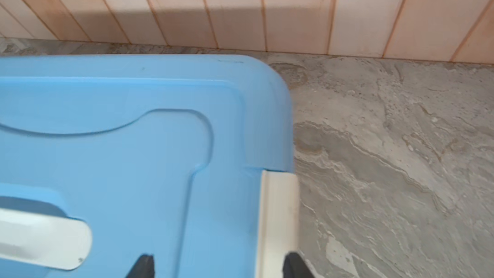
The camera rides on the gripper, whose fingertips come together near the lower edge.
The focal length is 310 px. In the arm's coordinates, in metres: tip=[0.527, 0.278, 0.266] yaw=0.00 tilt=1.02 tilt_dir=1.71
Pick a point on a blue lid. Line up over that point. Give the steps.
Blue lid: pixel (136, 145)
Where the gripper would land: (242, 277)
Offset right in the picture: about -0.062 m
Offset up in the picture: about 0.068 m
Picture right, in the arm's axes = (cos(yaw), sin(yaw)) = (cos(0.00), sin(0.00)) = (1.000, 0.000)
Picture up, in the arm's axes = (-sin(yaw), cos(yaw)) = (0.000, 1.000)
Move = offset right * picture right + offset up * picture up = -0.062 * (1.000, 0.000) + 0.068 * (0.000, 1.000) = (-0.062, 0.068) m
Goal = tip + move = (0.527, 0.278) + (-0.062, 0.068) = (0.465, 0.346) m
Distance to move = sqrt((-0.062)^2 + 0.068^2) = 0.092 m
Lined up before moving (within 0.02 m)? 0.092 >= 0.02, so no
